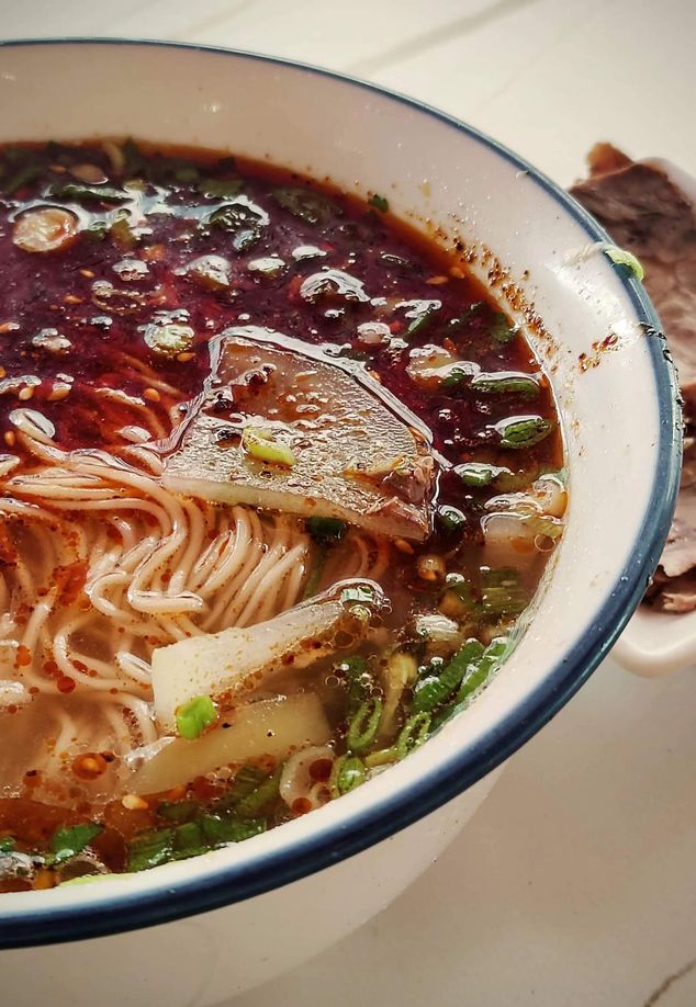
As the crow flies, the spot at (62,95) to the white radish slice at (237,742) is 8.1 inches.
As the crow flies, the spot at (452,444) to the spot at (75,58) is 6.2 inches.
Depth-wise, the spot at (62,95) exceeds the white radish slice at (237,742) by 4.8 inches.
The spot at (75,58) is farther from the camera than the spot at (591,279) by 3.2 inches.
